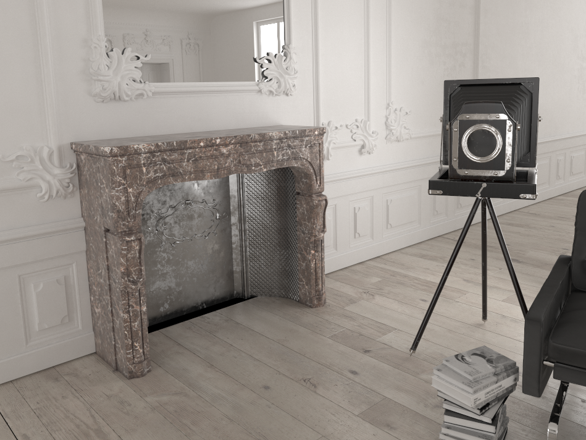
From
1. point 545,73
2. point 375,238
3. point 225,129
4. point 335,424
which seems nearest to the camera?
point 335,424

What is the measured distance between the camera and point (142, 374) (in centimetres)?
298

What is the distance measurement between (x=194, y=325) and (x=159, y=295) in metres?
0.31

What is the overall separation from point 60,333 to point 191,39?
6.26 feet

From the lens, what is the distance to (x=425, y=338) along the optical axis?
3.33 m

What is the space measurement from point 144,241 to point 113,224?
18cm

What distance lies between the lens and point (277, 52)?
12.6 ft

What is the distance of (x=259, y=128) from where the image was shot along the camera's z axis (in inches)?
143

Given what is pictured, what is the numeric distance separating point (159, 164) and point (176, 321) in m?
1.27

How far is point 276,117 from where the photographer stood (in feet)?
12.9

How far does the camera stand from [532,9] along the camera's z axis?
619 centimetres

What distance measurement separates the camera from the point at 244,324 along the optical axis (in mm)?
3597

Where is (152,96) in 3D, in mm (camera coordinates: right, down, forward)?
(-848, -742, 3246)

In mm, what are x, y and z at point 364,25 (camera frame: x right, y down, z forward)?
(582, -1590, 4372)

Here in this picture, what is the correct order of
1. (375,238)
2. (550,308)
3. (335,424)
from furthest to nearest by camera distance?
(375,238) > (335,424) > (550,308)

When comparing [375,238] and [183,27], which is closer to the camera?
[183,27]

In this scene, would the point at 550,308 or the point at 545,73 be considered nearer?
the point at 550,308

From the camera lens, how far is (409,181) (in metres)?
5.05

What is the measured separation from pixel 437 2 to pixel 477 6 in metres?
0.69

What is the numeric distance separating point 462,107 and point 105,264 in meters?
2.02

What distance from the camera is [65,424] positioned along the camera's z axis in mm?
2585

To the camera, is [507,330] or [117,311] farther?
[507,330]

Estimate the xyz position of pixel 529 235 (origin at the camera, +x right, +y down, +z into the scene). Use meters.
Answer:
(2.36, 0.15, 5.48)
